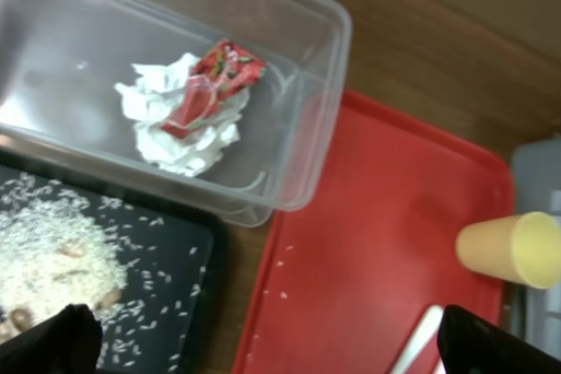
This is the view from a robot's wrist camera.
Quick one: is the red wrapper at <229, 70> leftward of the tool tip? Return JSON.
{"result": true}
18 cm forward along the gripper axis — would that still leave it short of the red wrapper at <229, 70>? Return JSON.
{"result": true}
